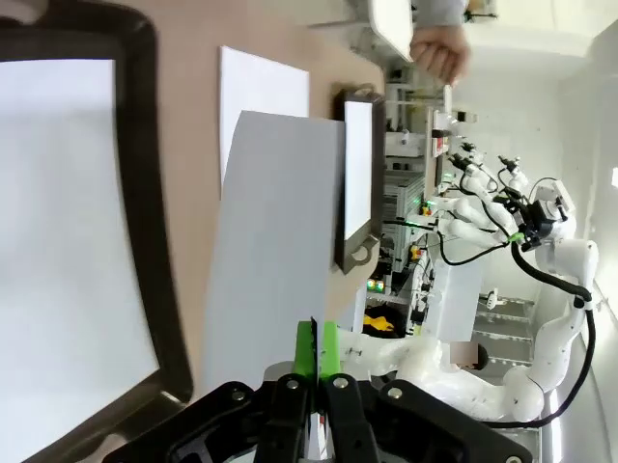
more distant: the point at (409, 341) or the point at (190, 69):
point at (409, 341)
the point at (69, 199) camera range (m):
0.218
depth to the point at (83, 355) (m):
0.238
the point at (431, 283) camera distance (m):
2.495
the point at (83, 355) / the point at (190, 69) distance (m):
0.287
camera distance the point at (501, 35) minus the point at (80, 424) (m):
3.044
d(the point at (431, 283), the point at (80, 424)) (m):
2.539
